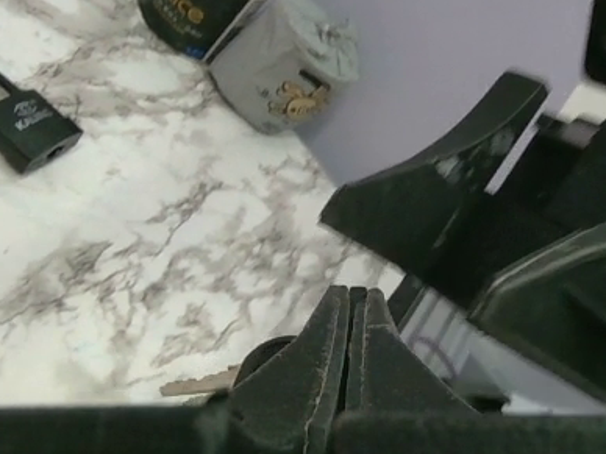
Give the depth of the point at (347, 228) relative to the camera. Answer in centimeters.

I'd estimate 20.5 centimeters.

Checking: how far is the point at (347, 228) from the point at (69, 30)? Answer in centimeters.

I get 46.1 centimeters.

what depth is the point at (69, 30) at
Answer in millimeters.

570 millimeters from the camera.

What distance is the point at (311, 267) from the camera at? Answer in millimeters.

Close to 628 millimeters.

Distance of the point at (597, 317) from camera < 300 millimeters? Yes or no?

yes

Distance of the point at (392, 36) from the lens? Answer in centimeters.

The depth is 67.6 centimeters.

